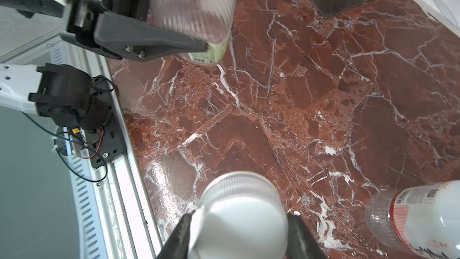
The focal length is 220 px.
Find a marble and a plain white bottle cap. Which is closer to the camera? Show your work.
Marble: at (354, 104), depth ≈ 44.0 cm
Plain white bottle cap: at (240, 242), depth ≈ 8.2 cm
Comparison: 8.2 < 44.0
Answer: plain white bottle cap
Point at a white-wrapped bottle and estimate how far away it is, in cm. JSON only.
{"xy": [455, 223], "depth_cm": 19.6}
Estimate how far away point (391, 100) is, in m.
0.43
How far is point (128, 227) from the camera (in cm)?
40.2
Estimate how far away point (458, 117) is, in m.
0.41
